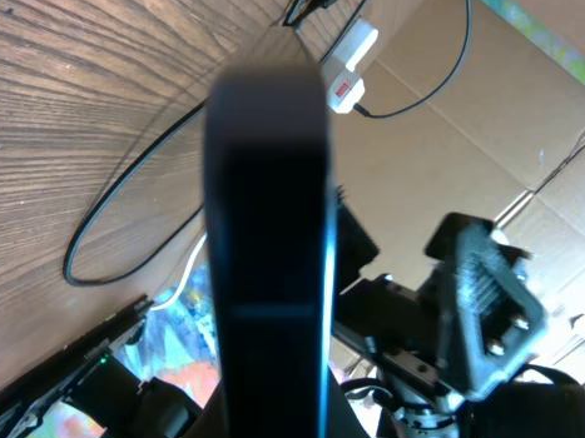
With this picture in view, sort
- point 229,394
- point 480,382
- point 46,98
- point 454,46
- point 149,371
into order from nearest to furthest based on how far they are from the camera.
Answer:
point 229,394
point 46,98
point 480,382
point 454,46
point 149,371

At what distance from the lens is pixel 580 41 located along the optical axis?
758 mm

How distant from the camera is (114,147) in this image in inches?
8.96

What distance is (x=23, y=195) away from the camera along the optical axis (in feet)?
0.620

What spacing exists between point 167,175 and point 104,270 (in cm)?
11.6

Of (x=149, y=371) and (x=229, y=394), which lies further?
(x=149, y=371)

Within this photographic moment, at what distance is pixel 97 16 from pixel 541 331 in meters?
0.247

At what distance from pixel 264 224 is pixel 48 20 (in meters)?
0.133

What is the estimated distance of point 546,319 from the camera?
210mm

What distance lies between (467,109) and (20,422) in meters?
0.922

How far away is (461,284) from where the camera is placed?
0.616 feet

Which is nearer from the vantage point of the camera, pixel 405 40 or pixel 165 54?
pixel 165 54

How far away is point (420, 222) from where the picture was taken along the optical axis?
939 millimetres

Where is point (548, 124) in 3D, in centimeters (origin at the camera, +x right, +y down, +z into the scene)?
(54.3, -20.1, 86.7)

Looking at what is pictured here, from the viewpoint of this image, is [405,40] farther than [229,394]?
Yes

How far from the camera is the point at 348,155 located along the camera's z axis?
942 mm

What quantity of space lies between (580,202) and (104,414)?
3.188 feet

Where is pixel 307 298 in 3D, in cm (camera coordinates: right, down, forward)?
(0.2, 1.1, 5.4)

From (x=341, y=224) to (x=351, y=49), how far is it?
298mm

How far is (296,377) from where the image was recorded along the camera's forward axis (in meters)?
0.060

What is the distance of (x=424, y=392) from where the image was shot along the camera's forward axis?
22.8 cm

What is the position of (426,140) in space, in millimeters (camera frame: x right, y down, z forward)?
(297, -174, 908)

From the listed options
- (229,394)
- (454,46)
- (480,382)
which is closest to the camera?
(229,394)
